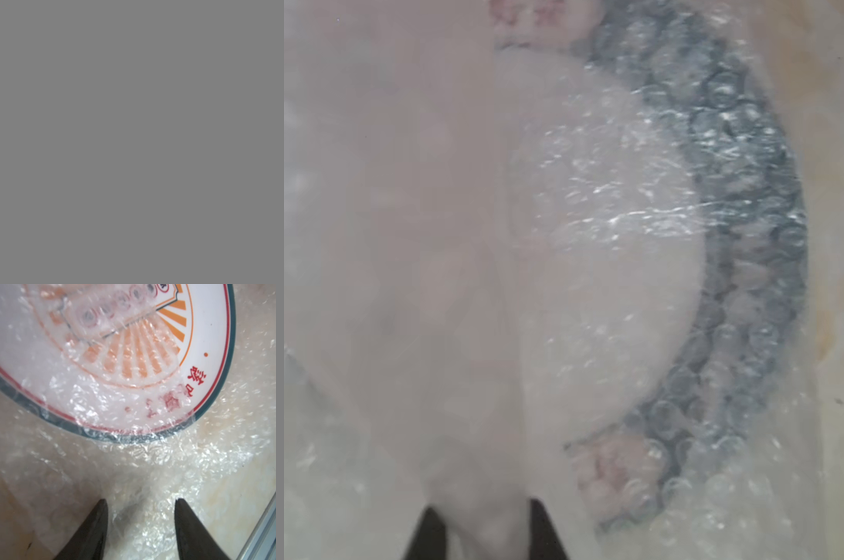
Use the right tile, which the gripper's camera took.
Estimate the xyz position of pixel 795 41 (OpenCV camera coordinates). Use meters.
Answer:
(0.079, -0.079, 0.197)

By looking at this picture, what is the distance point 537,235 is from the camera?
0.606 ft

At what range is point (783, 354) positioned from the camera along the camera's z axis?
0.20 meters

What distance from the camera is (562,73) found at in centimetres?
18.4

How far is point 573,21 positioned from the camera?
0.605 feet

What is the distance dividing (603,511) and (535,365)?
0.05 metres

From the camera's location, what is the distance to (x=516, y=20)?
18.1 cm

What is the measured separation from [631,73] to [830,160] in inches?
2.96

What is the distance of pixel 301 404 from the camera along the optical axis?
18.4cm

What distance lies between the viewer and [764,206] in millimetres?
189

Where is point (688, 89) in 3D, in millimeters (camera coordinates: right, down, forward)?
(42, -63, 190)

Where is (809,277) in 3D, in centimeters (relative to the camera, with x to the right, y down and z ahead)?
(8.0, -0.2, 19.5)

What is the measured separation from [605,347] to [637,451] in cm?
3.6

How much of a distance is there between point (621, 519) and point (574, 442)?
0.03m

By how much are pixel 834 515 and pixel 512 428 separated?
113 millimetres

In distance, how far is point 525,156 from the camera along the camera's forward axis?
18.3 cm

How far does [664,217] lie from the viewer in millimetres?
189

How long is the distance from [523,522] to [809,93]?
6.83 inches
